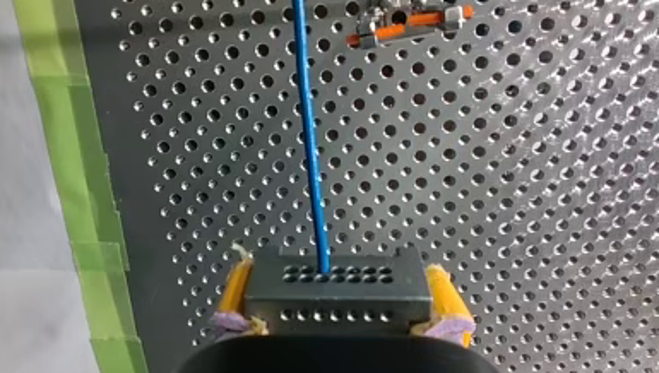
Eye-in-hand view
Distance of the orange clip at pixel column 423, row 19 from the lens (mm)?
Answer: around 173 millimetres
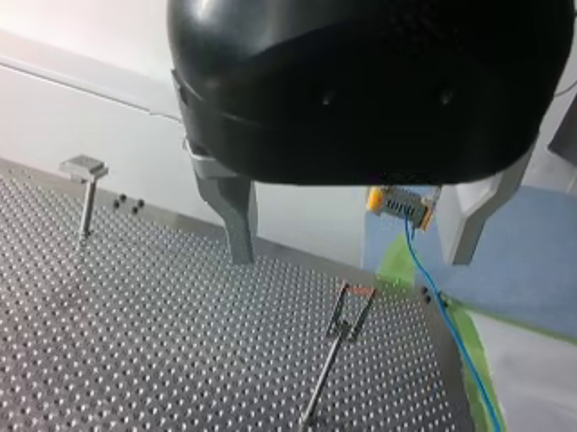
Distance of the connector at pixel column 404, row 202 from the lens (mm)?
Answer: around 523 millimetres
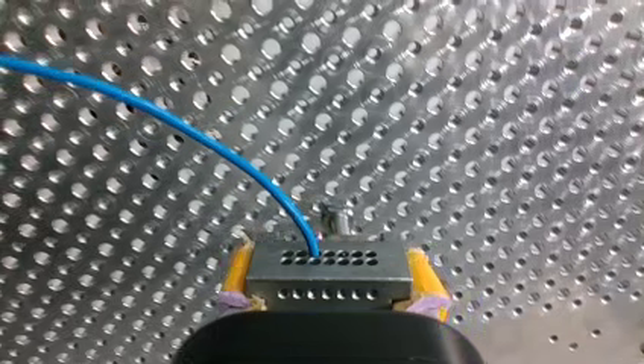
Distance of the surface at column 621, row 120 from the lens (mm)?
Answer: around 244 millimetres
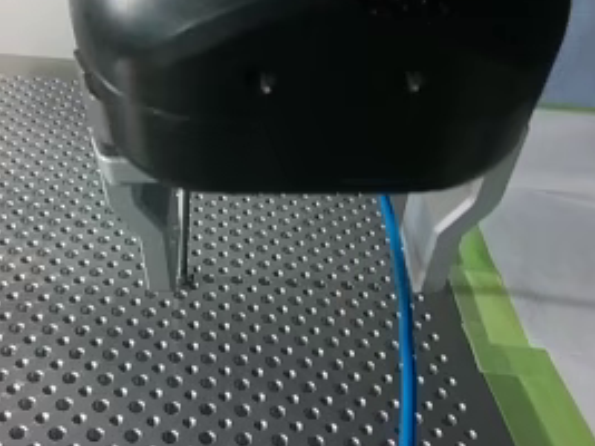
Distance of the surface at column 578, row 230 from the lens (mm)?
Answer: around 615 millimetres
